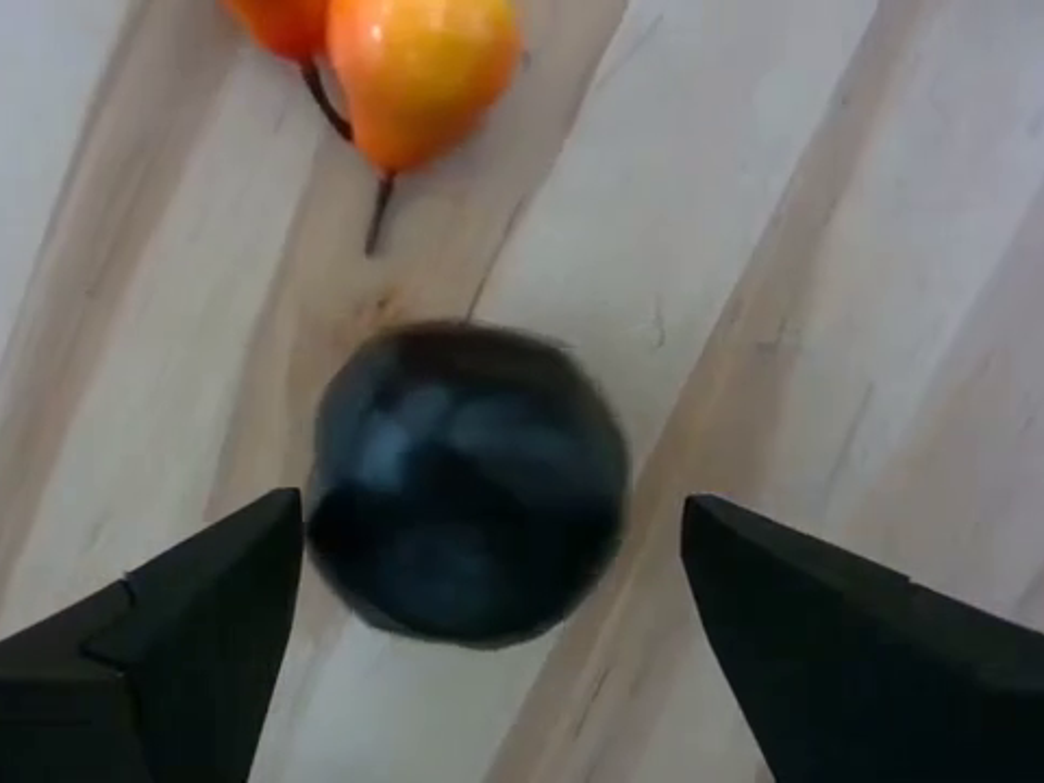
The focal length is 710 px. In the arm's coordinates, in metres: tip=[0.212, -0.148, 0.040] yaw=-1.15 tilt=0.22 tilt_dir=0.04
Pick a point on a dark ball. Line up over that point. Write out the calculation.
Dark ball: pixel (468, 483)
Going straight down, the gripper lands at: (495, 521)
Offset right in the picture ≈ -0.006 m
Offset up in the picture ≈ 0.010 m
Picture right, in the arm's axes = (cos(yaw), sin(yaw)) = (cos(-1.15), sin(-1.15)) = (0.408, -0.913)
Picture up, in the arm's axes = (-sin(yaw), cos(yaw)) = (0.913, 0.408)
Move = offset right × picture right + offset up × picture up = -0.006 × (0.408, -0.913) + 0.010 × (0.913, 0.408) = (0.007, 0.010) m
Target = tip + move = (0.212, -0.148) + (0.007, 0.010) = (0.219, -0.138) m
Distance to move = √(0.007² + 0.010²) = 0.012 m
Lined up already (within 0.02 m)? 0.012 < 0.02, so yes
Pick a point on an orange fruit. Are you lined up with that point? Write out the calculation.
Orange fruit: pixel (423, 70)
Going straight down, the gripper lands at: (495, 521)
Offset right in the picture ≈ -0.010 m
Offset up in the picture ≈ 0.067 m
Picture right, in the arm's axes = (cos(yaw), sin(yaw)) = (cos(-1.15), sin(-1.15)) = (0.408, -0.913)
Picture up, in the arm's axes = (-sin(yaw), cos(yaw)) = (0.913, 0.408)
Move = offset right × picture right + offset up × picture up = -0.010 × (0.408, -0.913) + 0.067 × (0.913, 0.408) = (0.057, 0.036) m
Target = tip + move = (0.212, -0.148) + (0.057, 0.036) = (0.269, -0.112) m
Distance to move = √(0.057² + 0.036²) = 0.067 m
Lined up (within 0.02 m)? 0.067 ≥ 0.02, so no
